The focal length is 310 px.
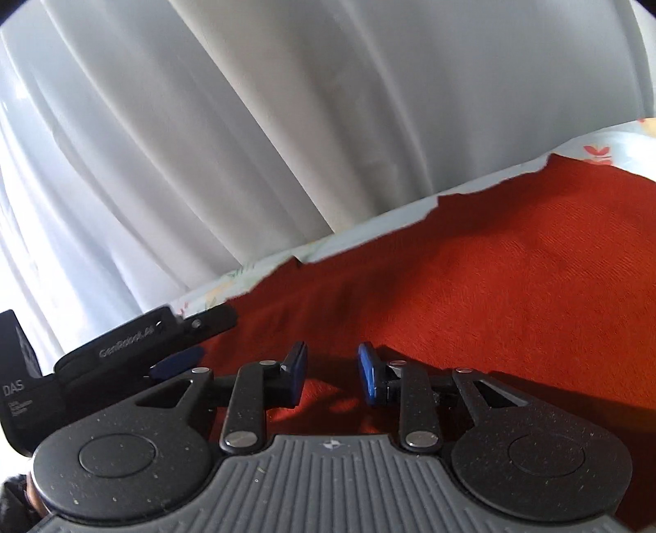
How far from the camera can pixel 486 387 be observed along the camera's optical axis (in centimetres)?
7.7

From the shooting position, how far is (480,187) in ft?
0.852

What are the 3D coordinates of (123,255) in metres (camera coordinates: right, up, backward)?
(-0.470, 0.054, -0.567)

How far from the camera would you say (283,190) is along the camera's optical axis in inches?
15.49

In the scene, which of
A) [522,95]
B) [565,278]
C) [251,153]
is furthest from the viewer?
[251,153]

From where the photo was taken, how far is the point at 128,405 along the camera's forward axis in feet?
0.196

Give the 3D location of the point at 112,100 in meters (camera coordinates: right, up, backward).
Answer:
(-0.326, 0.266, -0.303)

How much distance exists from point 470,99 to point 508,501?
0.352m

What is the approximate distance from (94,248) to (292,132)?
60.0cm

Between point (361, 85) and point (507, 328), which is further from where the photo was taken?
point (361, 85)

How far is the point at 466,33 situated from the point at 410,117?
123mm

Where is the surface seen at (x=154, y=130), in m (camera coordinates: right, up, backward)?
(-0.255, 0.213, -0.344)

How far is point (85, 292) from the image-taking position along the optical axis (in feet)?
1.974

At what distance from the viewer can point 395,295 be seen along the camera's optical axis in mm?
179

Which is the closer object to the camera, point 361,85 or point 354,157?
point 361,85

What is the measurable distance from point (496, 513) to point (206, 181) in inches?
17.87

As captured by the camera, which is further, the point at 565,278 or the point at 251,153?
the point at 251,153

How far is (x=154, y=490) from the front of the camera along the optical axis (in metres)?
0.037

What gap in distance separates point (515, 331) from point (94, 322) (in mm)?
892

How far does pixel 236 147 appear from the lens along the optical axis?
0.360m

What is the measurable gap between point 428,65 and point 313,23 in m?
0.132

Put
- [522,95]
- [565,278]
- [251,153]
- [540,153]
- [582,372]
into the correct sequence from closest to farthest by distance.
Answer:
1. [582,372]
2. [565,278]
3. [522,95]
4. [540,153]
5. [251,153]

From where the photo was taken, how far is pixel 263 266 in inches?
16.05
